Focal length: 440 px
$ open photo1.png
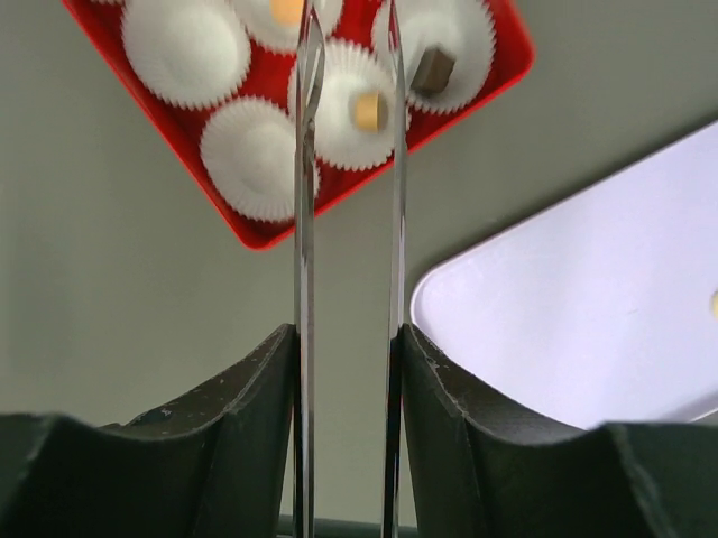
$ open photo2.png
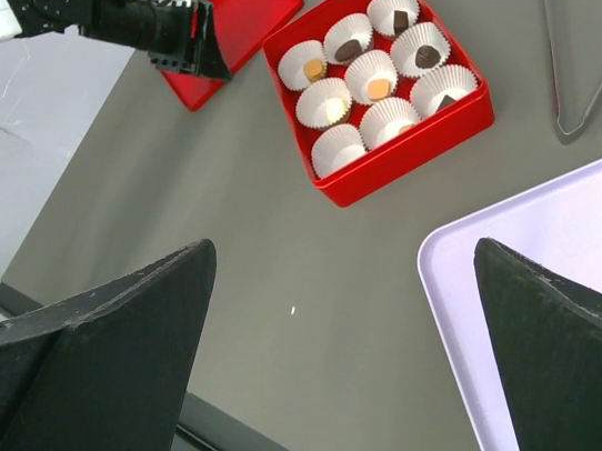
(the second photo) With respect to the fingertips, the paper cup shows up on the right side of the frame.
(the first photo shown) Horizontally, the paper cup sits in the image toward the left.
